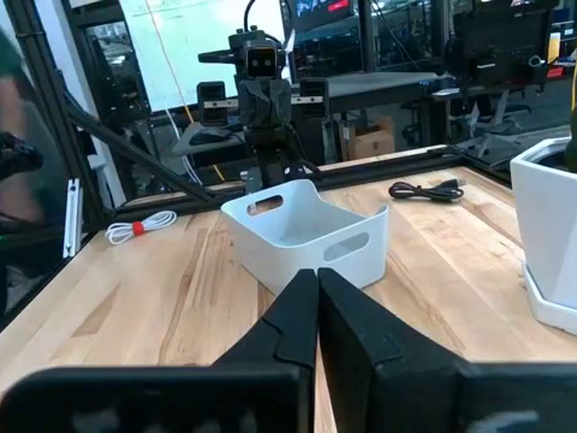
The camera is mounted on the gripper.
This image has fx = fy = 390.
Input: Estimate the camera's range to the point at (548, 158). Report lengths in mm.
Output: 346 mm
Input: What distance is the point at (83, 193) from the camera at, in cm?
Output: 72.4 cm
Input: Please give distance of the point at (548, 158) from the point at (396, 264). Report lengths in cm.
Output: 19.3 cm
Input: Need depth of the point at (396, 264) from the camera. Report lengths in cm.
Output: 46.9 cm
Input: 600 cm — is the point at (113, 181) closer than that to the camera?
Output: yep
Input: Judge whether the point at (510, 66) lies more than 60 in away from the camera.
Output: yep
